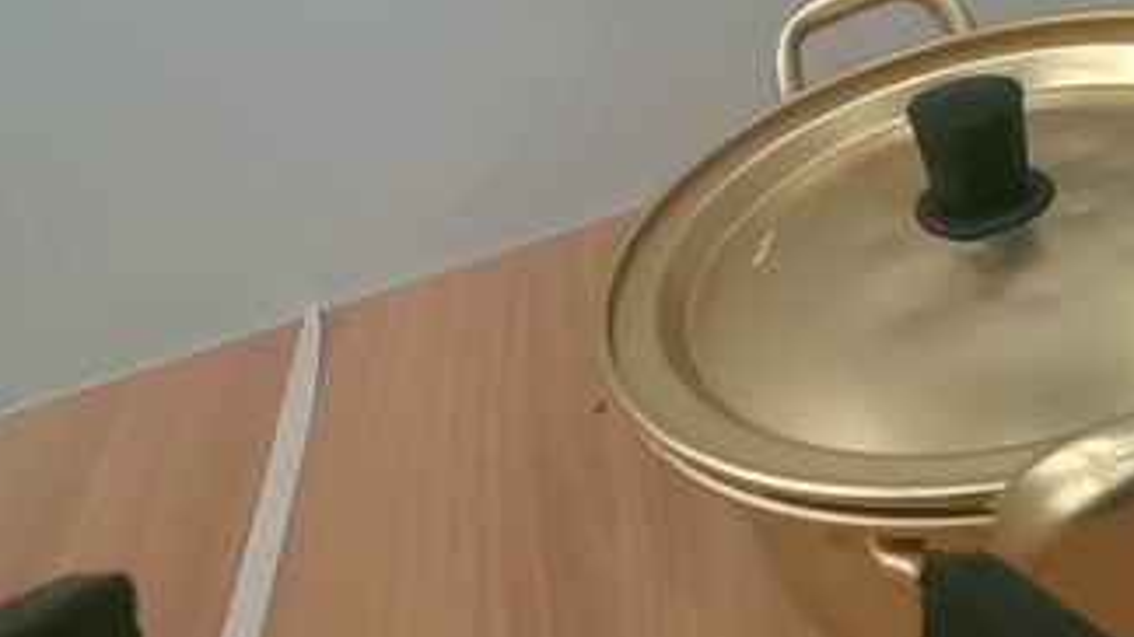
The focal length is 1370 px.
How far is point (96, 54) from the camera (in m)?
0.452
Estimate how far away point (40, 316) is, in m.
0.503
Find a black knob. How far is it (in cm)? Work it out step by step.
Pixel: (985, 190)
Opposite edges: (948, 80), (996, 234)
Span in pixels = √((996 − 948)² + (234 − 80)²) = 161 px
Real span ≈ 3.1 cm
Depth = focal length × real span / span in pixels = 1370 × 3.1 / 161 = 26.4 cm
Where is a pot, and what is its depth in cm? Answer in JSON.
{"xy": [1055, 295], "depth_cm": 25.0}
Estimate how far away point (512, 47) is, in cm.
46.5
